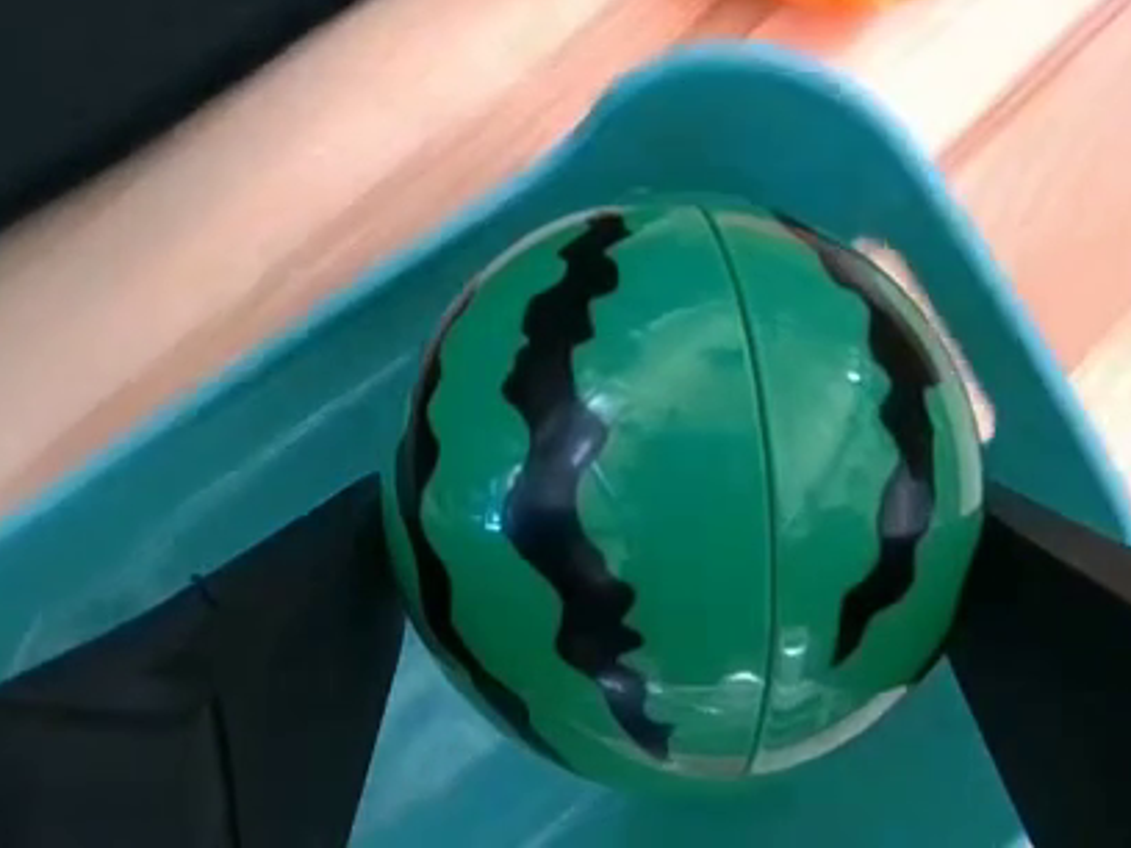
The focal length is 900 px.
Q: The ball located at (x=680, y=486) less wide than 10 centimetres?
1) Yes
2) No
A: 1
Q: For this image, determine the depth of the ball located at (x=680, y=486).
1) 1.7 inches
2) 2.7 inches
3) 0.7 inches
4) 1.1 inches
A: 2
